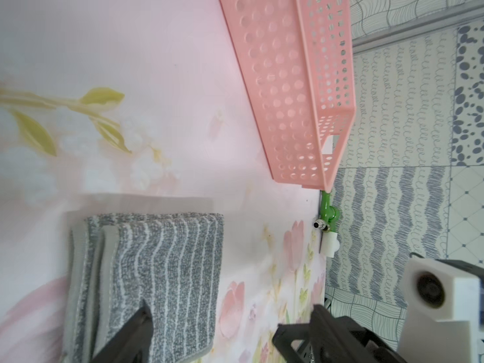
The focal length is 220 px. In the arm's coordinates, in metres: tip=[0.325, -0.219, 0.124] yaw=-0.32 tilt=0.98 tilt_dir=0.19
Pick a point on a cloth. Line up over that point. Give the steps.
Cloth: pixel (158, 267)
Going straight down, the gripper lands at: (127, 268)
Offset right in the image ≈ 0.026 m
Offset up in the image ≈ -0.007 m
Image right, in the arm's axes = (cos(yaw), sin(yaw)) = (cos(-0.32), sin(-0.32)) = (0.949, -0.315)
Image up, in the arm's axes = (-sin(yaw), cos(yaw)) = (0.315, 0.949)
Move = offset right × image right + offset up × image up = 0.026 × (0.949, -0.315) + (-0.007) × (0.315, 0.949) = (0.022, -0.015) m
New position = tip + move = (0.325, -0.219) + (0.022, -0.015) = (0.347, -0.234) m
Length of the move = √(0.022² + (-0.015)²) = 0.027 m
Lined up already (within 0.02 m)? 0.027 ≥ 0.02, so no
